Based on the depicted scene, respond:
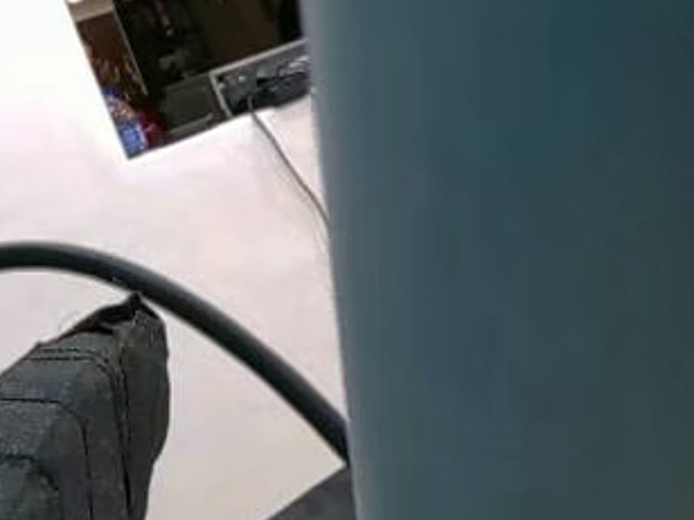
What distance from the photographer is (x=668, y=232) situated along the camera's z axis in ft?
0.13

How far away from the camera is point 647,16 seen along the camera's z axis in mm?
45

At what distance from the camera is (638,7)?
4.5 cm

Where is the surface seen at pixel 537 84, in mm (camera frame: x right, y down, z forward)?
(11, -10, 49)

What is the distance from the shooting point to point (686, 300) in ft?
0.13

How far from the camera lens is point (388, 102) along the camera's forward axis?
0.180 ft

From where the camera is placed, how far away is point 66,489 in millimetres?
74

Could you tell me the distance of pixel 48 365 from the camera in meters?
0.09

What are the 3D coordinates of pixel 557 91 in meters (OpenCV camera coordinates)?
(0.012, -0.009, 0.049)

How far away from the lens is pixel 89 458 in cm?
8.1

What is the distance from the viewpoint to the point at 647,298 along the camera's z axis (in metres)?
0.04

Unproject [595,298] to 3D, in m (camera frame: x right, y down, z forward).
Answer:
(0.012, 0.002, 0.042)
